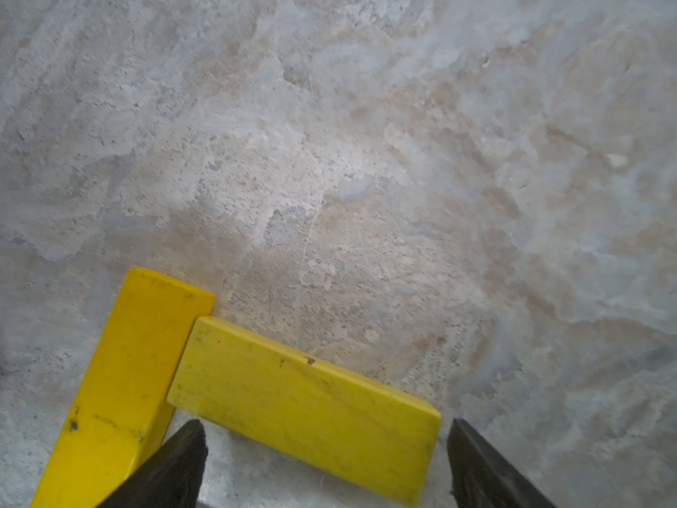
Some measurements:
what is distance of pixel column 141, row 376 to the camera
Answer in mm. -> Around 94 millimeters
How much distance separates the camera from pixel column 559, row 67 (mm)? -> Around 135 millimeters
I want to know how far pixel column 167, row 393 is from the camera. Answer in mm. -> Around 95 millimeters
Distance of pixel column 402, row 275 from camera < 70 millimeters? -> No
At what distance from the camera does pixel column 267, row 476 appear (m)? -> Around 0.103 meters
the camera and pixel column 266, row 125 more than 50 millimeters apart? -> Yes
